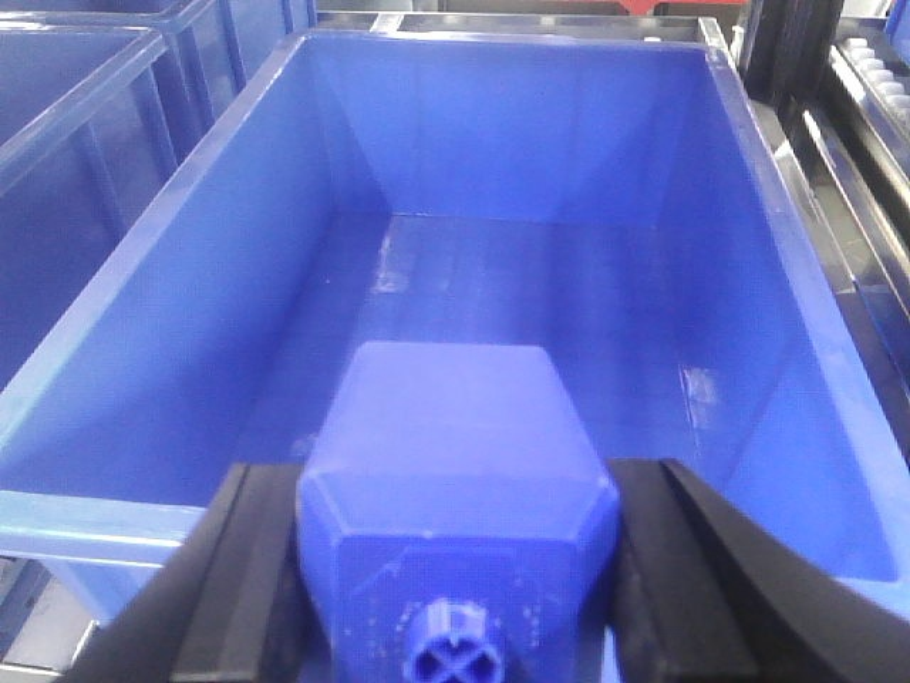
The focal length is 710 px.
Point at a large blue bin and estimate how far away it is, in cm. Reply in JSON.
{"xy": [563, 195], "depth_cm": 66.0}
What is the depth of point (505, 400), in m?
0.100
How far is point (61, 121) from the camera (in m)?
0.475
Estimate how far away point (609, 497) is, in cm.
8.4
